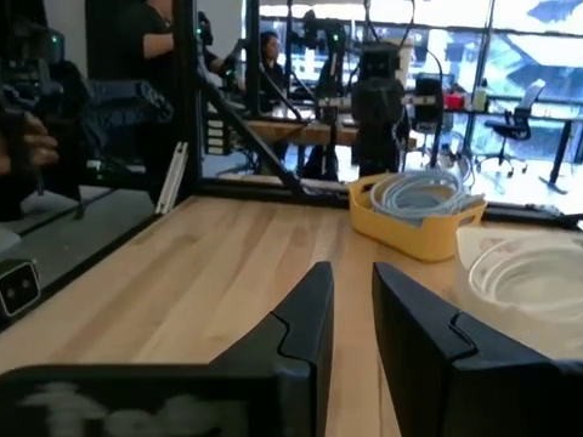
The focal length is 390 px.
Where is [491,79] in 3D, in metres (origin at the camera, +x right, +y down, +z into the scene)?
(2.187, -1.522, 4.118)

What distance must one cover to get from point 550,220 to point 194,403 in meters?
0.825

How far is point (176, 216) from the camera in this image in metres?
0.701

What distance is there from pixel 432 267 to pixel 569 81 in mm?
4602

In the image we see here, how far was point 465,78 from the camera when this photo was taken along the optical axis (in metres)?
4.202

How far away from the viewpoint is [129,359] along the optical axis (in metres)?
0.363

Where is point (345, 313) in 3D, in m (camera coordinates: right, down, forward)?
(0.061, 0.106, 0.437)

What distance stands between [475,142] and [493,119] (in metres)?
0.301

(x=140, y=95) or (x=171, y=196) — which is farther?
(x=140, y=95)

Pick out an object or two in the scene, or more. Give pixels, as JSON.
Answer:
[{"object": "light blue HDMI cable coils", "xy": [424, 192]}]

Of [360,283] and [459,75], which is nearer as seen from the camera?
[360,283]

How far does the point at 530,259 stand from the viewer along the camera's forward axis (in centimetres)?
42.4

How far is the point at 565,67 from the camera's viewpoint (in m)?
3.890

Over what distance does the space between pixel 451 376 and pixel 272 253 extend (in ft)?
1.699

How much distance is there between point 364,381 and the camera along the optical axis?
34.0 centimetres

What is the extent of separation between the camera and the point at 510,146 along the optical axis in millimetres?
4140

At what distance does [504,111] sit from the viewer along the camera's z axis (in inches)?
154.49

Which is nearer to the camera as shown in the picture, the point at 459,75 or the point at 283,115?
the point at 283,115
